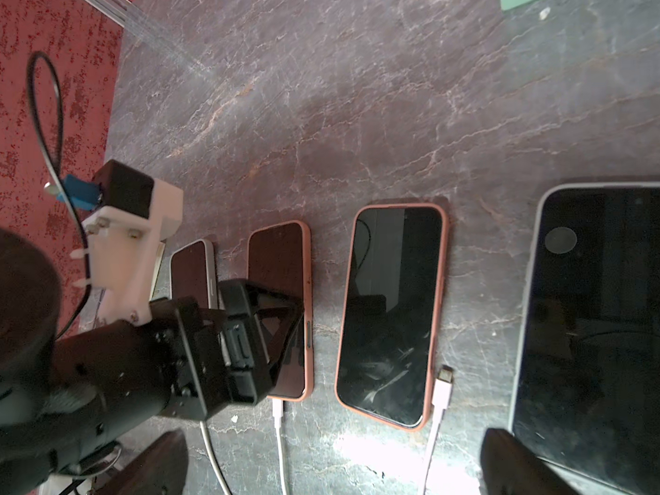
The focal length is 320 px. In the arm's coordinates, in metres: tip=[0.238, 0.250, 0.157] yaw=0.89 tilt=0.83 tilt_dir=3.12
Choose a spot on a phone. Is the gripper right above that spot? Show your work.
Phone: at (618, 295)
Spot straight below the gripper: (452, 382)
Offset right in the picture ~ 0.089 m
Offset up in the picture ~ 0.050 m
Picture right, in the arm's axes = (cos(yaw), sin(yaw)) = (cos(0.89), sin(0.89)) = (0.629, 0.777)
Picture up, in the arm's axes = (-sin(yaw), cos(yaw)) = (-0.777, 0.629)
Move = offset right * picture right + offset up * picture up = 0.089 * (0.629, 0.777) + 0.050 * (-0.777, 0.629) = (0.017, 0.101) m
Target = tip + move = (0.238, 0.250) + (0.017, 0.101) = (0.255, 0.351) m
Length of the move = sqrt(0.017**2 + 0.101**2) = 0.102 m
Lined up (within 0.02 m)? 0.102 >= 0.02, so no
